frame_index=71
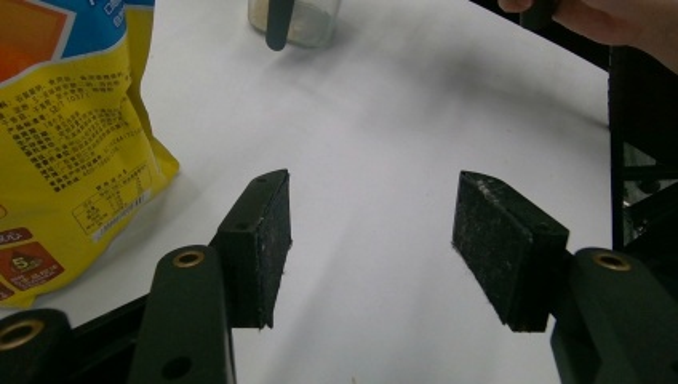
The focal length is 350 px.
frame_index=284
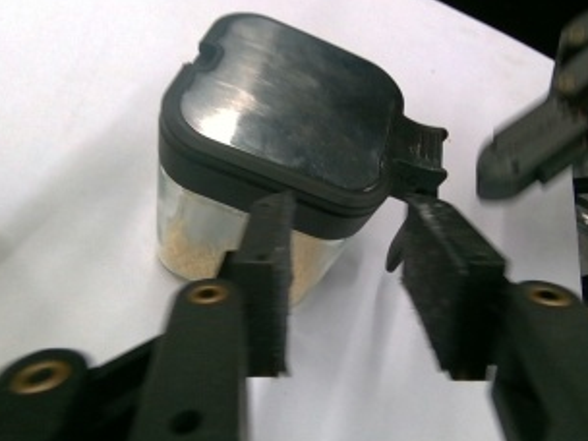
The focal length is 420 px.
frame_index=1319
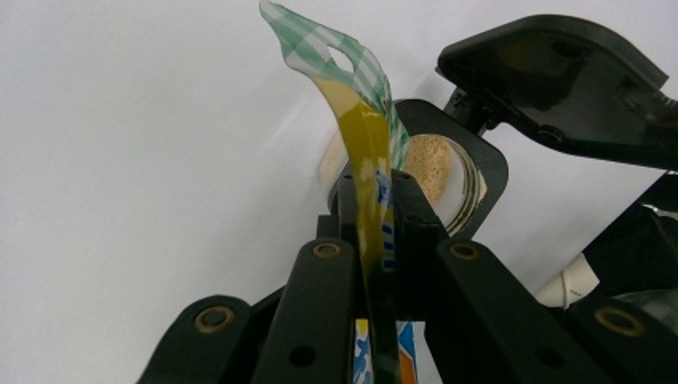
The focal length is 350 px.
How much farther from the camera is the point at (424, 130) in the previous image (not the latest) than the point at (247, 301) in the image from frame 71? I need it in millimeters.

73 mm

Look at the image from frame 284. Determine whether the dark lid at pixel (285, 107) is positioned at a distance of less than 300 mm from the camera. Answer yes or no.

yes

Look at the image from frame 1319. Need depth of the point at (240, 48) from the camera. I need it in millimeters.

211 mm

